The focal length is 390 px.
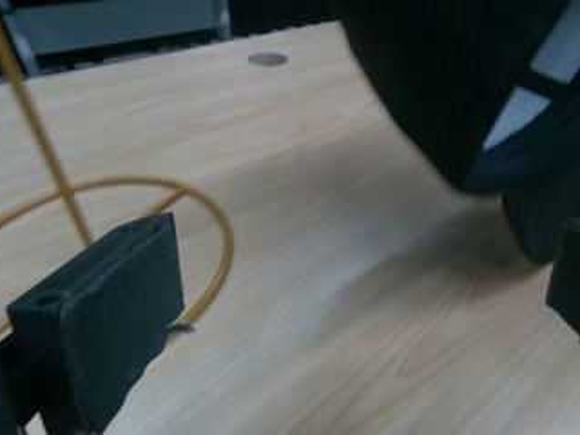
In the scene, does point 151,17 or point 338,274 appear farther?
point 151,17

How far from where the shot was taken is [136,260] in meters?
0.075

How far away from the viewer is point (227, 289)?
23.0 centimetres

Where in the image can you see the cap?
(488, 82)

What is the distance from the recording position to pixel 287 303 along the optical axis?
0.222 metres

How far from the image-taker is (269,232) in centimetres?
26.5

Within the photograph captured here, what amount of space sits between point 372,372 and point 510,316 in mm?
89

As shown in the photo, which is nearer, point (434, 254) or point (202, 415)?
point (202, 415)

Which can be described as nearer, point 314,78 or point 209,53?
point 314,78

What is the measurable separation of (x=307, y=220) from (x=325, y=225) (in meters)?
0.014

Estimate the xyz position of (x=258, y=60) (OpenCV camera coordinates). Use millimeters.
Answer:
(-39, -198, 503)

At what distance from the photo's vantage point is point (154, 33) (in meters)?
1.637

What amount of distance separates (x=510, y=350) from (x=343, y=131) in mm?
238

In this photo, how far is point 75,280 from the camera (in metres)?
0.065

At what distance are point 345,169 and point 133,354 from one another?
10.43 inches

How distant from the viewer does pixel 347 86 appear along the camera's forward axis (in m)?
0.446

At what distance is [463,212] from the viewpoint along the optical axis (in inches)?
10.92

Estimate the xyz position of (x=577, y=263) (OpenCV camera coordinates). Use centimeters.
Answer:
(6.2, 1.0, 7.9)
